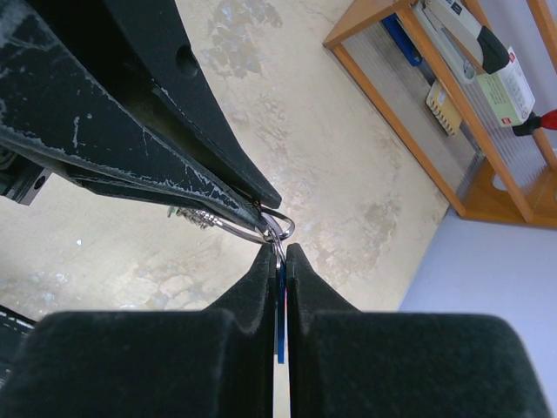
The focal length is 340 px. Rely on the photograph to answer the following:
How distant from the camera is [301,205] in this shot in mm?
558

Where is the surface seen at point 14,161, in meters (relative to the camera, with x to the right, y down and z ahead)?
(-0.095, -0.018, 0.119)

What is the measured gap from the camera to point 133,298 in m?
0.439

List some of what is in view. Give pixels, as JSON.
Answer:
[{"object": "short chain", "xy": [193, 215]}, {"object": "keyring", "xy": [275, 225]}, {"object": "blue-headed key", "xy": [280, 326]}]

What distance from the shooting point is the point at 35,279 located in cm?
38.7

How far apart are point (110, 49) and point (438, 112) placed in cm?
72.7

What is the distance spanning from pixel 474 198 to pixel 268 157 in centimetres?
51.0

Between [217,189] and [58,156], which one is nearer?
[58,156]

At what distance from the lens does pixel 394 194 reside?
2.164 feet

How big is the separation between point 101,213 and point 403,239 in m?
0.532

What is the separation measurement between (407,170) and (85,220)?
0.560 metres

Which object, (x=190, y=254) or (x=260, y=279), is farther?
(x=190, y=254)

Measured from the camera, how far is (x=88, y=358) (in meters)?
0.032

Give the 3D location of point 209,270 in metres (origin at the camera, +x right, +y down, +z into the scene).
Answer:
(-0.107, 0.081, 0.488)

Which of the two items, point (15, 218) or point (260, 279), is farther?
point (15, 218)

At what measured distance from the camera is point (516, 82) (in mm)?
510

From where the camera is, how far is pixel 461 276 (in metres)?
0.682

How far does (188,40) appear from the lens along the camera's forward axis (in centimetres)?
9.6
